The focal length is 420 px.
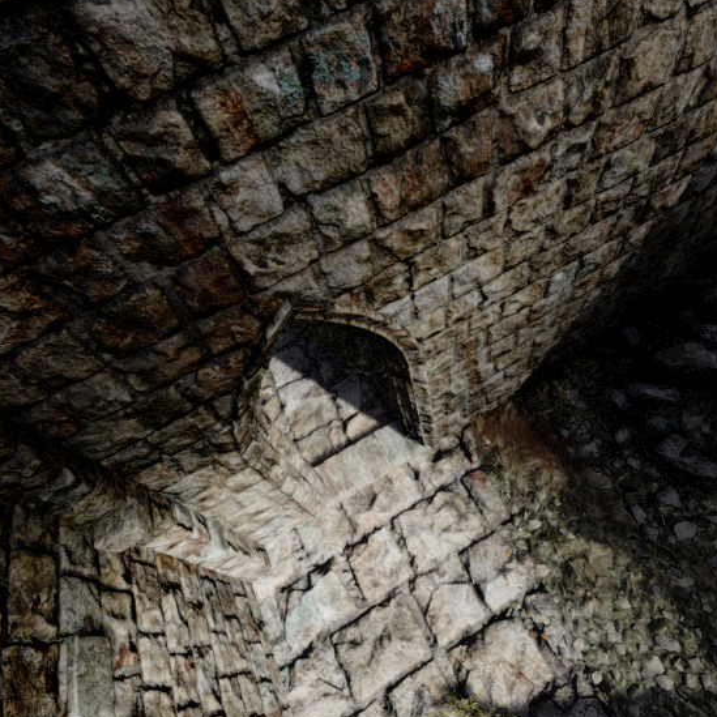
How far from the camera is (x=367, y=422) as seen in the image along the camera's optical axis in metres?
7.14

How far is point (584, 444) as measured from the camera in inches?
239

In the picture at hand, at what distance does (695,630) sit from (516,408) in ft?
10.6

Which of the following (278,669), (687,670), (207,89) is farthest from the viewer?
(278,669)

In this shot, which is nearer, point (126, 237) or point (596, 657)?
point (126, 237)

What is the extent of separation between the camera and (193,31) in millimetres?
1778

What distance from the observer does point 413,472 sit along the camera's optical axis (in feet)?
21.3

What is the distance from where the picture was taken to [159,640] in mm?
3737

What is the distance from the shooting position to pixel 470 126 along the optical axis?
8.78 ft

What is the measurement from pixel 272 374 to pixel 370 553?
3.72 metres

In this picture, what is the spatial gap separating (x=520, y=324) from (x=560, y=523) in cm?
283

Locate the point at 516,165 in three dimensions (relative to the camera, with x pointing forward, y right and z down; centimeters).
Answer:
(306, 118, -145)

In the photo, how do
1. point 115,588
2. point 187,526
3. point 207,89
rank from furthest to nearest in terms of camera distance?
point 187,526 → point 115,588 → point 207,89

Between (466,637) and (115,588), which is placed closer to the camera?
(115,588)

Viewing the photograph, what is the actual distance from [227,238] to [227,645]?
4.57 meters

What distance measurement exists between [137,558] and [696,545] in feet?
20.8

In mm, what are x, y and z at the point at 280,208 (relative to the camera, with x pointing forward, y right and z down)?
(2533, -476, -920)

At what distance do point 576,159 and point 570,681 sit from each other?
560cm

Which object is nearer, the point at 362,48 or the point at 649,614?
the point at 362,48

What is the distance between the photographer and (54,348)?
101 inches

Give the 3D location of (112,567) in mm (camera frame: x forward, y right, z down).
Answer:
(3588, -2052, 1744)

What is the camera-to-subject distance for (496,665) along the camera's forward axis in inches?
201

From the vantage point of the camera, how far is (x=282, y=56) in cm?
198
